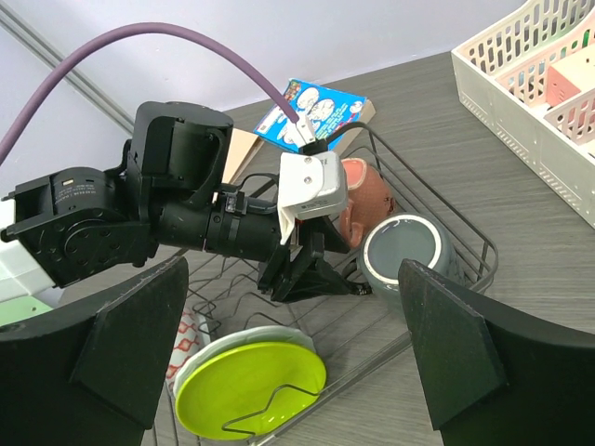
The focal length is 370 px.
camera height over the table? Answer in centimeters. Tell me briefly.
The camera is at 41.0 cm.

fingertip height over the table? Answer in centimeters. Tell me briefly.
The tips are 29.2 cm up.

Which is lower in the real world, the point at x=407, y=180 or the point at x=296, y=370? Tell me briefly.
It's the point at x=407, y=180.

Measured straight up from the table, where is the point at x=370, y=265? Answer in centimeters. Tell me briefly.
Its height is 11.0 cm.

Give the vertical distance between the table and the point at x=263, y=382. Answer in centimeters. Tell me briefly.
It's 8.4 cm up.

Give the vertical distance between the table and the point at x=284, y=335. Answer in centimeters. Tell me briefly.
It's 10.6 cm up.

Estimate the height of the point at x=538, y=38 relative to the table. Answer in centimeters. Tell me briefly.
It's 3.6 cm up.

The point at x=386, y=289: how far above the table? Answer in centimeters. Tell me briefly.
It's 10.7 cm up.

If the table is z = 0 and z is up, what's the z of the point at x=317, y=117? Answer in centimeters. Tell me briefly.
Its height is 2.5 cm.

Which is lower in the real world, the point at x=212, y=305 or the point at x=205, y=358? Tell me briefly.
The point at x=212, y=305 is lower.

